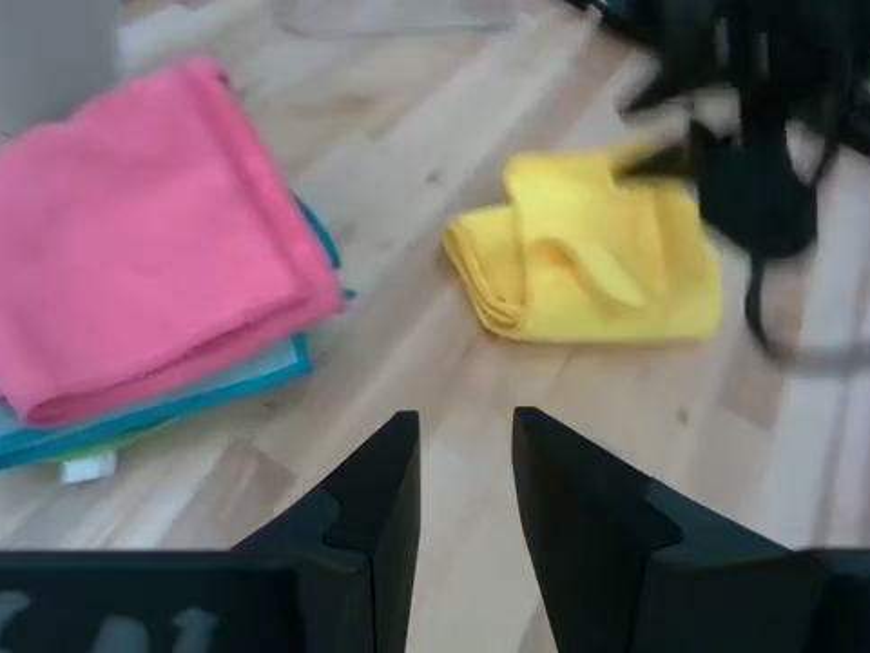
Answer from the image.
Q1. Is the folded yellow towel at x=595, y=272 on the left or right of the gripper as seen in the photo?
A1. Right.

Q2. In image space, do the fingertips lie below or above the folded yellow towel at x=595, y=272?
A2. Below.

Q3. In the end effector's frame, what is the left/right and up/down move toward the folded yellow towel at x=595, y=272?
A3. 9.9 centimetres right / 3.0 centimetres down.

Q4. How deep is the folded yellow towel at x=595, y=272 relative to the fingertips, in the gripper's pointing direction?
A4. Approximately 24.1 centimetres.

